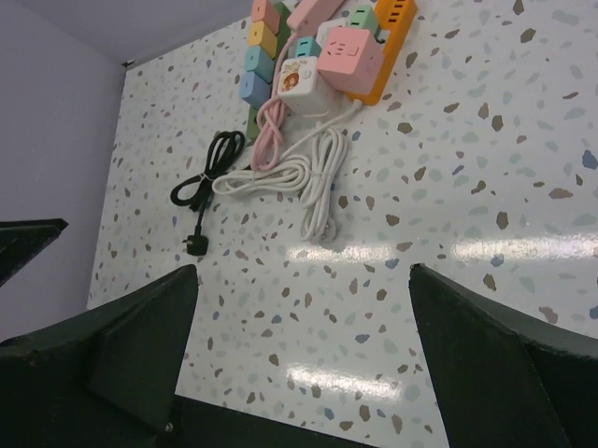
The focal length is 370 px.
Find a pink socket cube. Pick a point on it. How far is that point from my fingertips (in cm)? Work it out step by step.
Where the fingertips would meet: pixel (303, 273), depth ≈ 14.9 cm
Pink socket cube: pixel (351, 56), depth ≈ 45.0 cm
Forward = object depth − fingertip depth = 45.0 − 14.9 = 30.1 cm
Right of the fingertips ≈ 5.7 cm
Down from the fingertips ≈ -23.1 cm
Straight-line distance = √(forward² + right² + down²) = √(30.1² + 5.7² + (-23.1)²) = 38.4 cm
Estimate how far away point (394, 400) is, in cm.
43.4
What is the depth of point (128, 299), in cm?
10.5
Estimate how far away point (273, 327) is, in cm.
54.0
